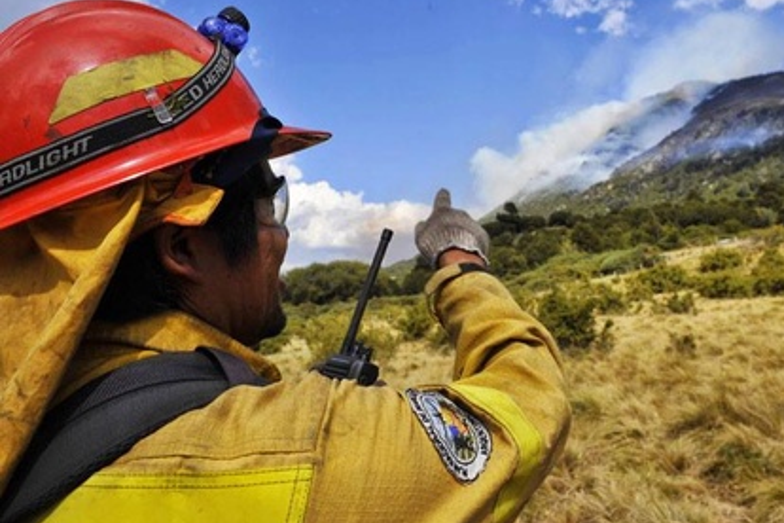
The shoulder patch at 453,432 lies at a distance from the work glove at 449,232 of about 0.458 metres.
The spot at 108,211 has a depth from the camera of 1.053 metres.
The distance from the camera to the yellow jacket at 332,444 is 0.931 metres.
